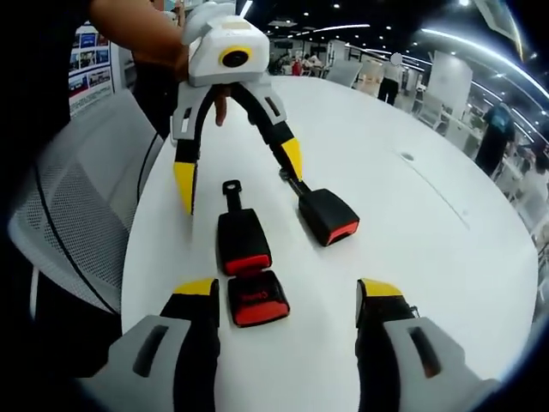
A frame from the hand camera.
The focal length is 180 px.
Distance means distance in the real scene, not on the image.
Going straight from the spot at x=308, y=289 to the spot at x=316, y=124 covers 44.1 cm.
Between the spot at x=212, y=283 and the spot at x=153, y=269, the nearer to the camera turns out to be the spot at x=212, y=283.
From the camera's viewpoint, the farther of the spot at x=361, y=110 and the spot at x=340, y=219 is the spot at x=361, y=110.
